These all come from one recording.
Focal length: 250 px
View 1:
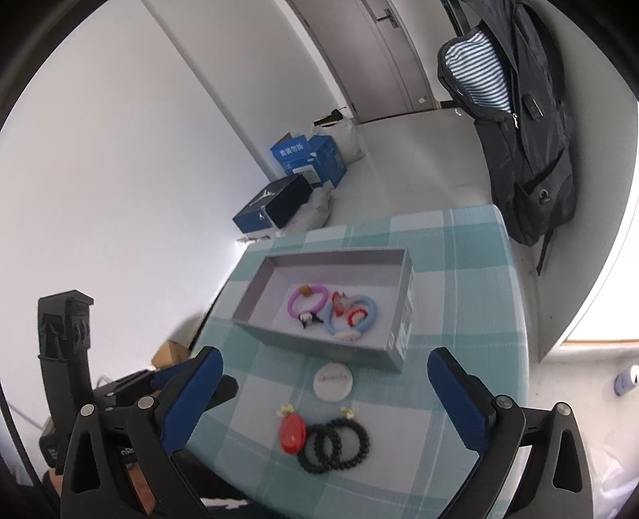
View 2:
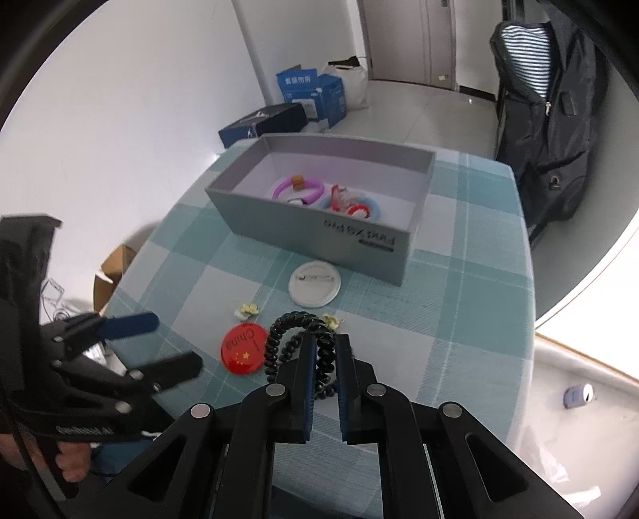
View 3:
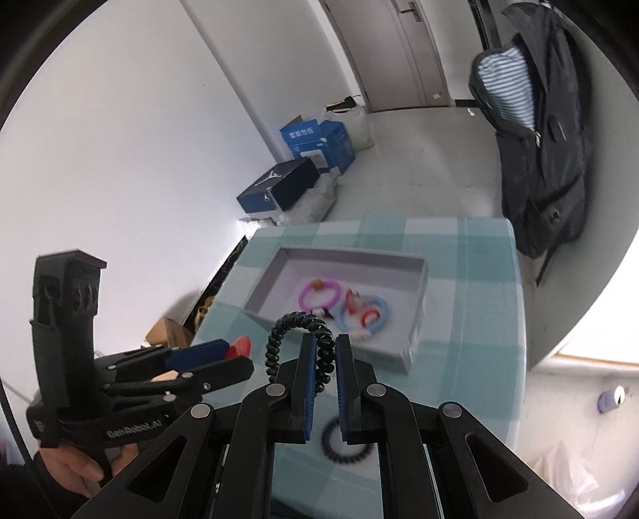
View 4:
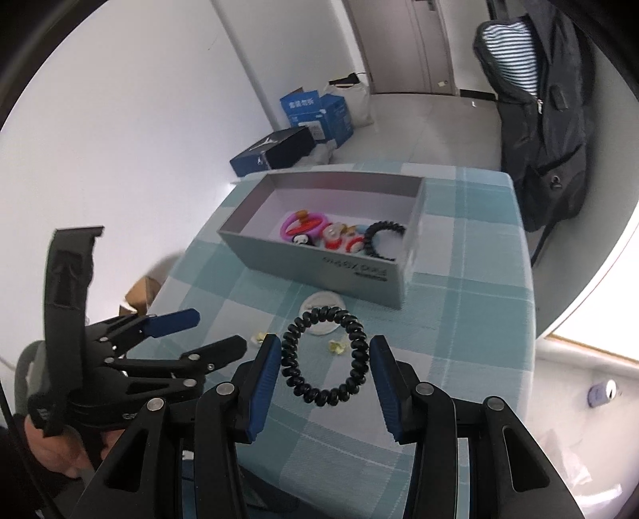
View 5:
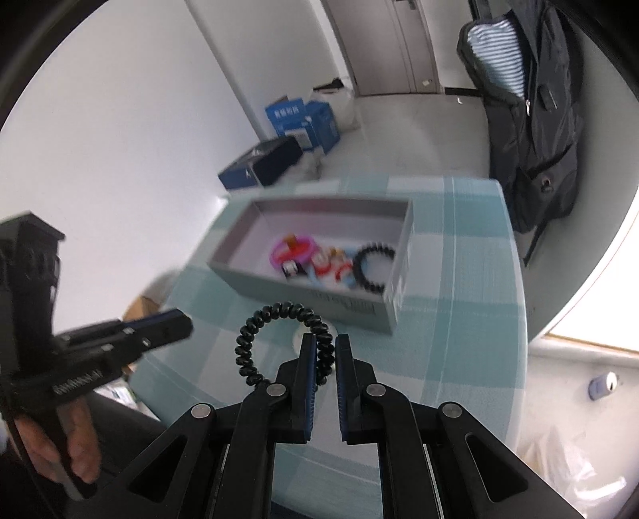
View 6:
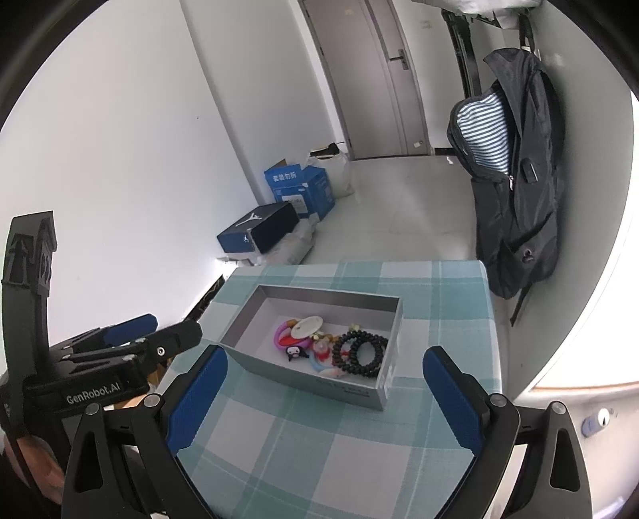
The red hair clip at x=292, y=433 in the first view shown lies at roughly 19.7 cm from the camera.
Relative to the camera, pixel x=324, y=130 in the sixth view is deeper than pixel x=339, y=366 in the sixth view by 177.8 cm.
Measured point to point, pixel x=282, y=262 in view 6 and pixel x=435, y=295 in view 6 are 85.4 cm apart.
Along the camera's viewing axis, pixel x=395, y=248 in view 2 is 14.6 cm out.
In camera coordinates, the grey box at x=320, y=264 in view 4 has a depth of 18.8 cm.
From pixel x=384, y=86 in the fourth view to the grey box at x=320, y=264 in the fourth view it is 252.0 cm.
